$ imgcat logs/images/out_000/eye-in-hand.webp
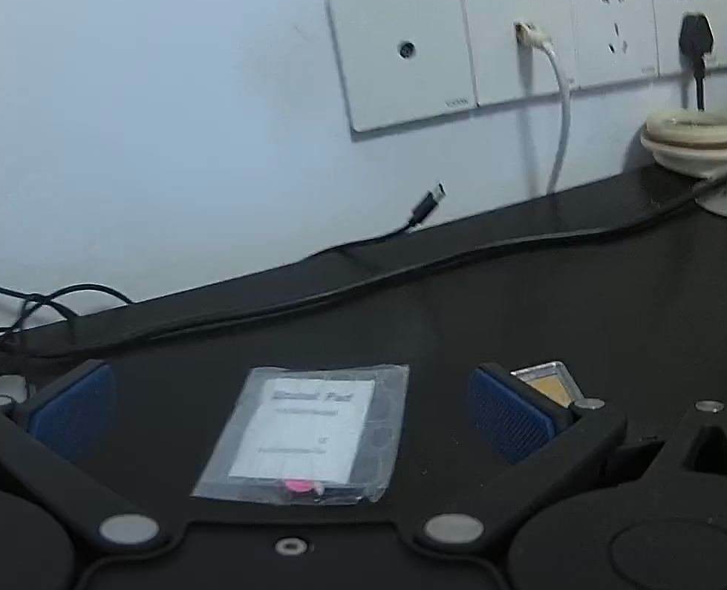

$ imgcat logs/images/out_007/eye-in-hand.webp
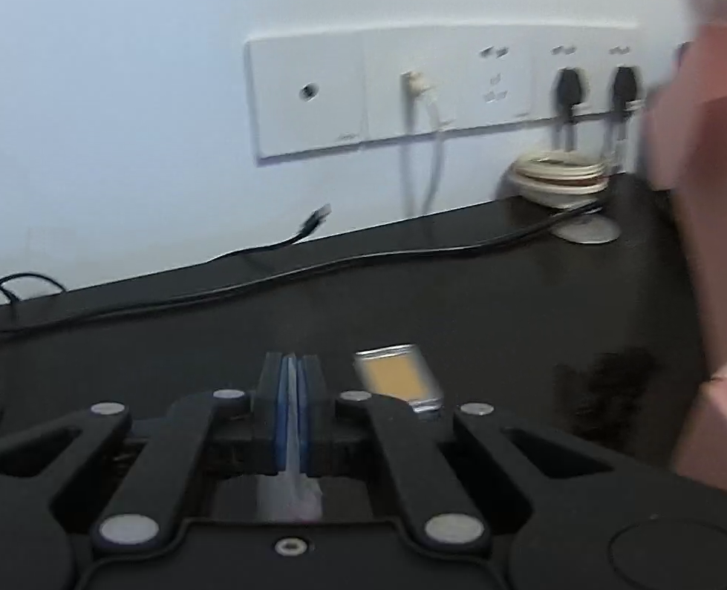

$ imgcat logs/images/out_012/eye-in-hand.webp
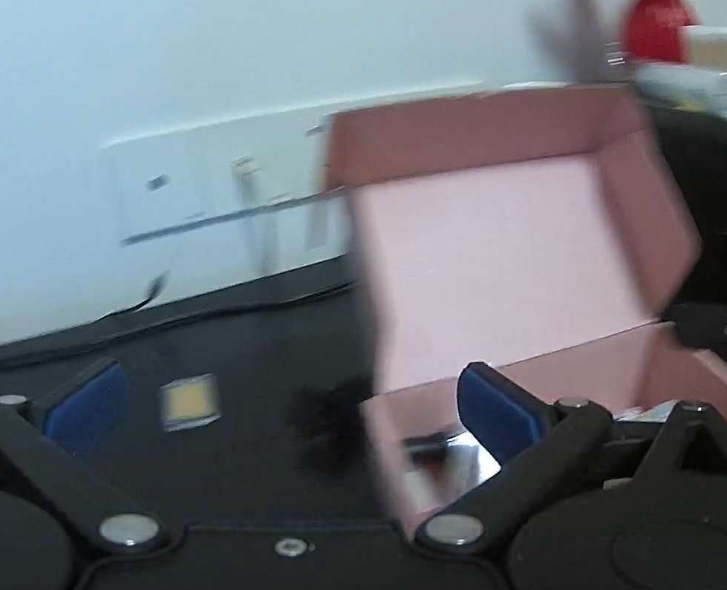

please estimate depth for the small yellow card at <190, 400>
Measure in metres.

0.358

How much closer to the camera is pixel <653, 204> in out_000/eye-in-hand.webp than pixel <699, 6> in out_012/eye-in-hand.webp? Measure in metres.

0.447

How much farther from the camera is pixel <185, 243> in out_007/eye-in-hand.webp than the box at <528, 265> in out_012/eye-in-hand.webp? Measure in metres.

0.119

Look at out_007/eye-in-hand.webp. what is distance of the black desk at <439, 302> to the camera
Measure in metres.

0.354

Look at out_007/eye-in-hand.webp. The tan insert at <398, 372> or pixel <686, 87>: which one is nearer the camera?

pixel <686, 87>

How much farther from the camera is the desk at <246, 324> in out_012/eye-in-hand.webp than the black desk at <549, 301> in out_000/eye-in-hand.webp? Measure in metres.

0.191

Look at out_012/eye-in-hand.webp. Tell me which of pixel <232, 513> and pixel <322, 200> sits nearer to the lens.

pixel <232, 513>

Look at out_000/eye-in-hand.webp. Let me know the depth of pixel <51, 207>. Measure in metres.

0.306

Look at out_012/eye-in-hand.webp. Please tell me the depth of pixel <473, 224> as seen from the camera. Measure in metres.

0.294

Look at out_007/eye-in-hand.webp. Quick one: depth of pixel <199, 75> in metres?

0.358

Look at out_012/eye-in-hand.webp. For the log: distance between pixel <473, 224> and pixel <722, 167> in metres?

0.270

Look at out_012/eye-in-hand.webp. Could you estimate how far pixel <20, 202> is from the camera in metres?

0.432

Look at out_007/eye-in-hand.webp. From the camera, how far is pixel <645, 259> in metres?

0.391

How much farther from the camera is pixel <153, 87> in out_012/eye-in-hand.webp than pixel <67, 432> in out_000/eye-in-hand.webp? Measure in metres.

0.352

